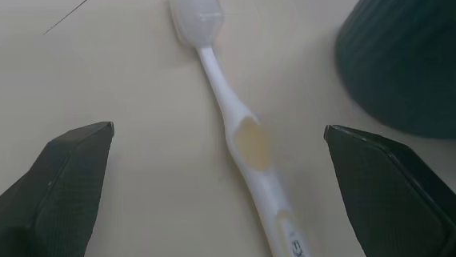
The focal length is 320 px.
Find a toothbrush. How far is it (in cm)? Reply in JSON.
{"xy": [197, 11], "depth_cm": 13.6}
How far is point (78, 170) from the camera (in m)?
0.07
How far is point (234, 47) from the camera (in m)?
0.14
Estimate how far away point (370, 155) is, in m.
0.08
